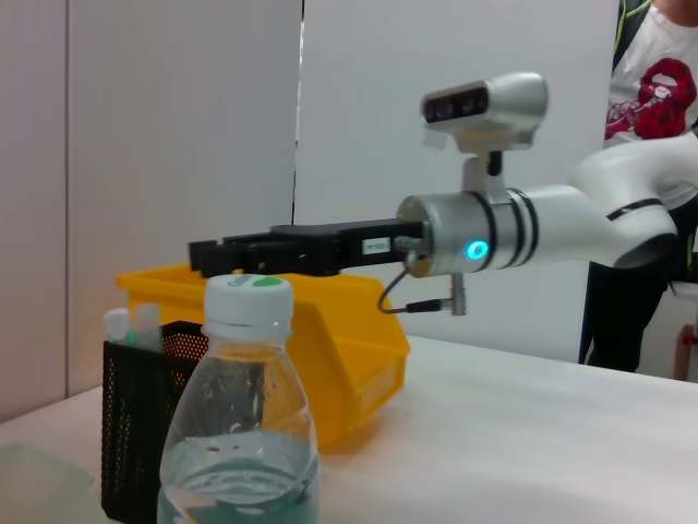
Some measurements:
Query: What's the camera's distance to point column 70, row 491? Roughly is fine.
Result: 36 cm.
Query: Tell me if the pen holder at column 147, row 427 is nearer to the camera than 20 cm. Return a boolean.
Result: False
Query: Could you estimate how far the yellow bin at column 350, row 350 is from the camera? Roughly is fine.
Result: 60 cm.
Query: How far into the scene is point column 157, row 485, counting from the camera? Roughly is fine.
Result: 39 cm.
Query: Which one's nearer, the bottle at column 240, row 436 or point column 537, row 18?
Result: The bottle at column 240, row 436.
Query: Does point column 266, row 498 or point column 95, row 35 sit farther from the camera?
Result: Point column 95, row 35.
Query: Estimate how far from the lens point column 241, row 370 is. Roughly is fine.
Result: 23 cm.
